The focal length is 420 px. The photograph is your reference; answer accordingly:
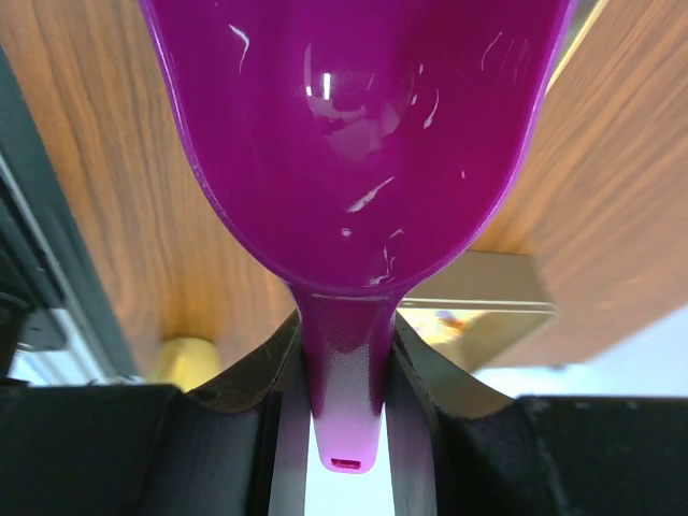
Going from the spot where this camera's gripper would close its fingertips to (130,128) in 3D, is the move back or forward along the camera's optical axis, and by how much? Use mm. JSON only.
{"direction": "forward", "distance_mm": 83}

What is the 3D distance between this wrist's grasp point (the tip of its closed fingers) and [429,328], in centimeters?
35.7

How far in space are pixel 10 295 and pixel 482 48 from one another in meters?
0.38

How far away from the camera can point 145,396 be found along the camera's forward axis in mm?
34

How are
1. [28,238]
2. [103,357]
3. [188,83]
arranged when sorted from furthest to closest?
[103,357], [28,238], [188,83]

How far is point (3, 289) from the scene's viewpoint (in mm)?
313

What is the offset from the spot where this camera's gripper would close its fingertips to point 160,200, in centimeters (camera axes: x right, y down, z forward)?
(-12.7, -6.1, 13.2)

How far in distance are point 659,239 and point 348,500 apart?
49.5 centimetres

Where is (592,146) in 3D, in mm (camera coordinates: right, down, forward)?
(168, -82, 292)

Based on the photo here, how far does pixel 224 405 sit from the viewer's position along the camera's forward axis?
0.223 ft

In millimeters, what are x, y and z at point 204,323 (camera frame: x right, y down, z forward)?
(-150, 59, 429)

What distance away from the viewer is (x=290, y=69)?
0.232 feet

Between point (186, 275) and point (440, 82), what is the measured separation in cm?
32.8

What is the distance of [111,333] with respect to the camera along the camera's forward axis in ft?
1.39

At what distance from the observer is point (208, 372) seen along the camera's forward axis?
44.8 cm

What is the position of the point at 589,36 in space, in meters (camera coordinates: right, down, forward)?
(0.126, -0.122, 0.223)

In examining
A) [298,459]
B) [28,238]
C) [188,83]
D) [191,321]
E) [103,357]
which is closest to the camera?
[188,83]

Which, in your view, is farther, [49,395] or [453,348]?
[453,348]

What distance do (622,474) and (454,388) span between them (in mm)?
51

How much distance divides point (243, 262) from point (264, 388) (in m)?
0.28

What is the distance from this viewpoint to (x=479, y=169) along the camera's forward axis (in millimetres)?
74

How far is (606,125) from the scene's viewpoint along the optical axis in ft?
0.91

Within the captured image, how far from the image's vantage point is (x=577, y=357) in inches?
27.70

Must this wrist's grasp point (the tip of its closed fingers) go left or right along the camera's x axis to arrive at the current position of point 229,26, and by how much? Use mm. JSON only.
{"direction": "left", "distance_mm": 18}

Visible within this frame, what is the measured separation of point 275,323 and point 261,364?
364 millimetres

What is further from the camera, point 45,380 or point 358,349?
point 45,380

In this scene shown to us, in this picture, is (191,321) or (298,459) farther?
(191,321)
